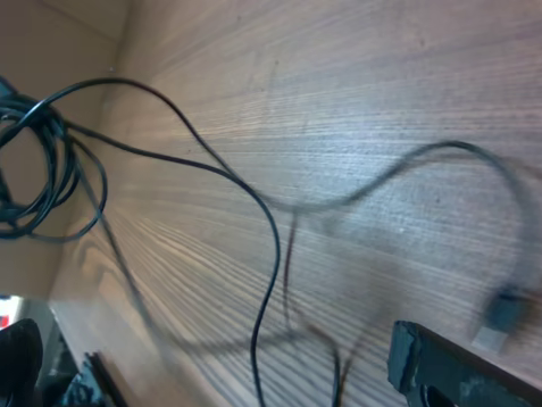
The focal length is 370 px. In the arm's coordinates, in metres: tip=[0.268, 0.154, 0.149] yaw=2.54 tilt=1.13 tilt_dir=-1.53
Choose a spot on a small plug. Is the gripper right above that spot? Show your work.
Small plug: pixel (503, 313)
Spot straight below the gripper: (467, 346)
Gap right in the image ~ 0.020 m
Gap up in the image ~ 0.015 m
Image right, in the arm's axes = (cos(yaw), sin(yaw)) = (cos(2.54), sin(2.54)) = (-0.824, 0.566)
Image up, in the arm's axes = (-sin(yaw), cos(yaw)) = (-0.566, -0.824)
Move = gap right * image right + gap up * image up = 0.020 * (-0.824, 0.566) + 0.015 * (-0.566, -0.824) = (-0.025, -0.001) m
Goal = tip + move = (0.268, 0.154) + (-0.025, -0.001) = (0.243, 0.153) m
Distance to move = sqrt((-0.025)**2 + (-0.001)**2) = 0.025 m
Lined up (within 0.02 m)? 0.025 >= 0.02, so no
